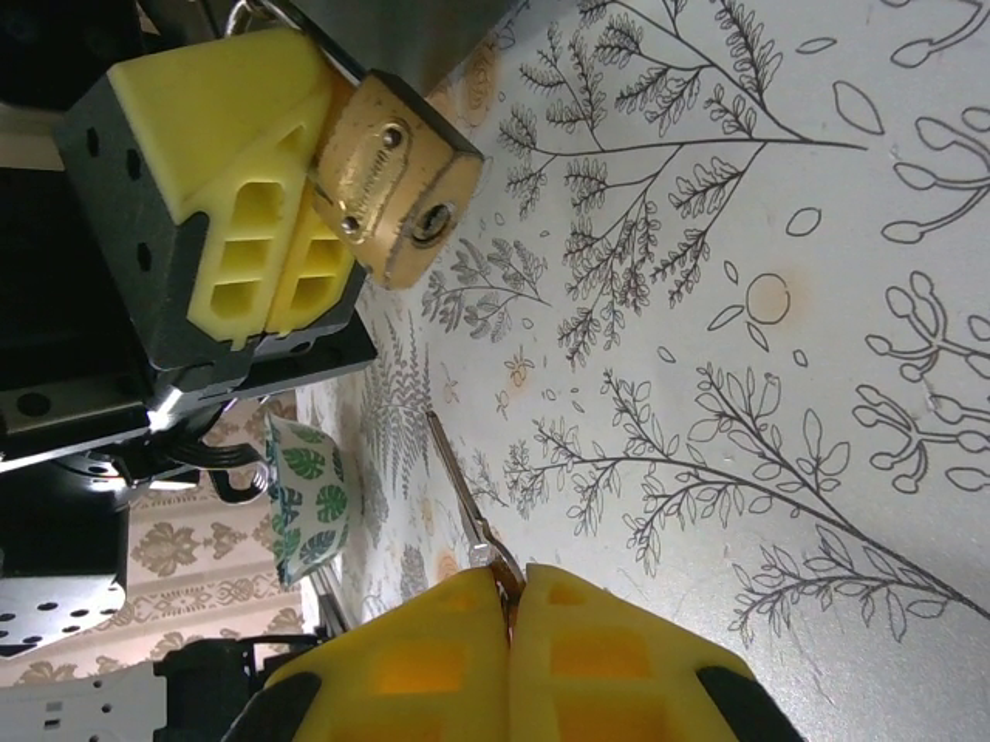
Input: Give me the width of the small brass padlock, please. A rough figure will do.
Output: About 29 millimetres
Input: Find the distance between the small brass padlock and the camera. A rough figure will do.
Output: About 103 millimetres
